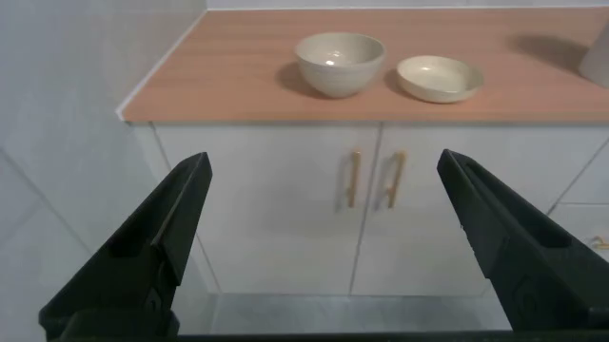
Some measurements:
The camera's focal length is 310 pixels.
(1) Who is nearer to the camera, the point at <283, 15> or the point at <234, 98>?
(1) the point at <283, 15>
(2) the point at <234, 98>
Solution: (2) the point at <234, 98>
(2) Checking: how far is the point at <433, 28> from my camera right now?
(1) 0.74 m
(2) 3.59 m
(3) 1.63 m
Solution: (1) 0.74 m
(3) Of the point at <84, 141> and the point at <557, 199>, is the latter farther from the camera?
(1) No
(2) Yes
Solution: (2) Yes
